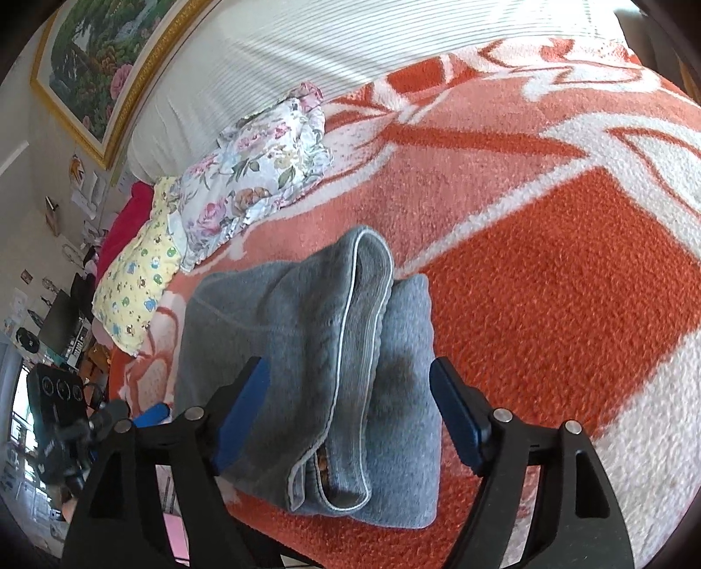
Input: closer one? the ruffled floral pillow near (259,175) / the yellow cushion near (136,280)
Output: The ruffled floral pillow.
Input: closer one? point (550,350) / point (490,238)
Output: Point (550,350).
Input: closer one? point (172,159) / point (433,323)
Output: Point (433,323).
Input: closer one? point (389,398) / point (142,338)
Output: Point (389,398).
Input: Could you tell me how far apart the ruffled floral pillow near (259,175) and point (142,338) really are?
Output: 50.3 cm.
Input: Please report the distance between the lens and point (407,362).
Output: 13.5 cm.
